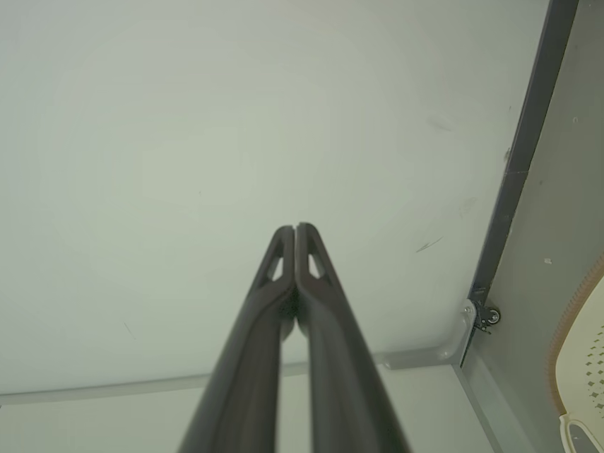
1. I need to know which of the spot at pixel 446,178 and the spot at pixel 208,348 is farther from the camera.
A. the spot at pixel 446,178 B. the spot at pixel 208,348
B. the spot at pixel 208,348
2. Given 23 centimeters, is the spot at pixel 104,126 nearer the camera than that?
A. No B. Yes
A. No
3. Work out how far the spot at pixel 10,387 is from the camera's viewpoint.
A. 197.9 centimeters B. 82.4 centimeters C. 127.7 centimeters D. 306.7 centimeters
B. 82.4 centimeters
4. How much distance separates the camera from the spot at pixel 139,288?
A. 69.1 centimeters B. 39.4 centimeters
A. 69.1 centimeters
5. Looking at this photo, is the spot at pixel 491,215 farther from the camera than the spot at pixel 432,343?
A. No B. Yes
A. No
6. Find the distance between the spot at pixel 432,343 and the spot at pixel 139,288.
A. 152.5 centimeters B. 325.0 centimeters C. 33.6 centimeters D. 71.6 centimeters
D. 71.6 centimeters
